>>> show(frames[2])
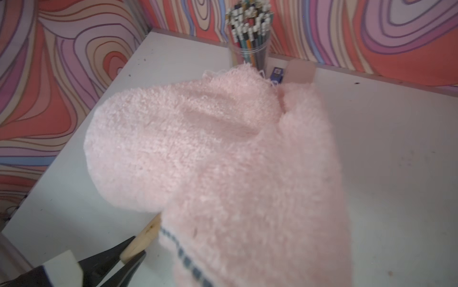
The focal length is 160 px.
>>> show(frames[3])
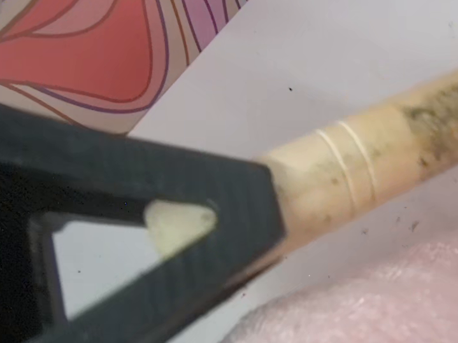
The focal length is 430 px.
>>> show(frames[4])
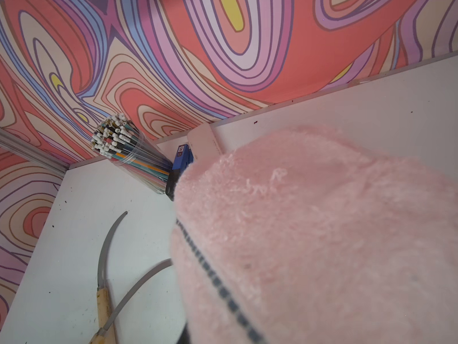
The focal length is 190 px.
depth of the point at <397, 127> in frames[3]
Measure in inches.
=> Estimated at 4in.
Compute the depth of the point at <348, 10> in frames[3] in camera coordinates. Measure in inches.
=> The camera is 17in from the point at <348, 10> in frames[3].
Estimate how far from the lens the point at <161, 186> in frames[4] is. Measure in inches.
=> That's 18in.
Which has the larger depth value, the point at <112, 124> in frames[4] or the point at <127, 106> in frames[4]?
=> I'd go with the point at <127, 106> in frames[4].
